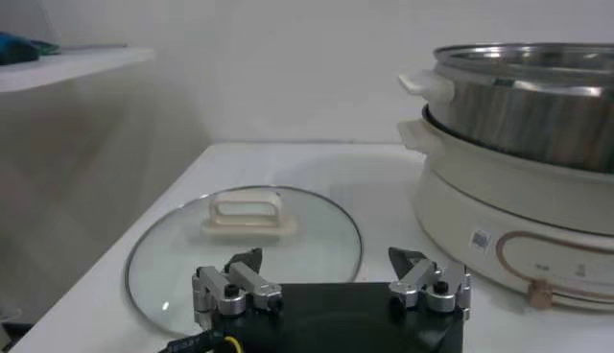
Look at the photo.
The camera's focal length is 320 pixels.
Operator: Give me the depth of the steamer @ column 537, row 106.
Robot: Roughly 24.3 cm from the viewpoint.
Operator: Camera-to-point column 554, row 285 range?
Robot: 28.6 cm.
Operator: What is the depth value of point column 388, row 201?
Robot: About 49.1 cm.
